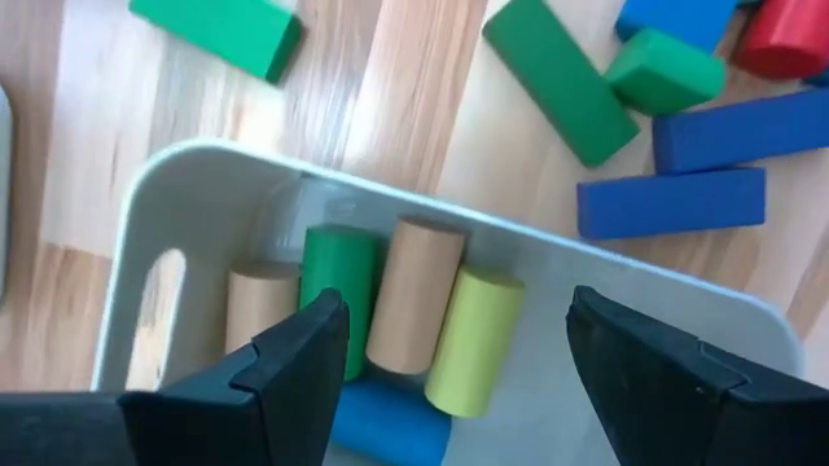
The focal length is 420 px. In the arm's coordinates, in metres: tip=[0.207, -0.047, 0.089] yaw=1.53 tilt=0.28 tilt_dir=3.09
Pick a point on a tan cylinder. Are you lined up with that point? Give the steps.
Tan cylinder: at (415, 291)
Going straight down, the gripper lands at: (444, 276)
Offset right in the image ≈ -0.011 m
Offset up in the image ≈ -0.005 m
Image right, in the arm's axes = (cos(yaw), sin(yaw)) = (cos(1.53), sin(1.53)) = (0.041, 0.999)
Image up, in the arm's axes = (-sin(yaw), cos(yaw)) = (-0.999, 0.041)
Move = offset right * image right + offset up * image up = -0.011 * (0.041, 0.999) + (-0.005) * (-0.999, 0.041) = (0.005, -0.011) m
New position = tip + move = (0.207, -0.047) + (0.005, -0.011) = (0.212, -0.058) m
Distance to move = sqrt(0.005^2 + (-0.011)^2) = 0.012 m
Lined up (within 0.02 m)? 0.012 < 0.02, so yes
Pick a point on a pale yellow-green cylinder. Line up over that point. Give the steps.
Pale yellow-green cylinder: at (473, 338)
Going straight down, the gripper lands at: (444, 276)
Offset right in the image ≈ 0.012 m
Offset up in the image ≈ -0.025 m
Image right, in the arm's axes = (cos(yaw), sin(yaw)) = (cos(1.53), sin(1.53)) = (0.041, 0.999)
Image up, in the arm's axes = (-sin(yaw), cos(yaw)) = (-0.999, 0.041)
Move = offset right * image right + offset up * image up = 0.012 * (0.041, 0.999) + (-0.025) * (-0.999, 0.041) = (0.025, 0.011) m
New position = tip + move = (0.207, -0.047) + (0.025, 0.011) = (0.232, -0.036) m
Distance to move = sqrt(0.025^2 + 0.011^2) = 0.027 m
Lined up to begin with (within 0.02 m)? 0.027 >= 0.02, so no
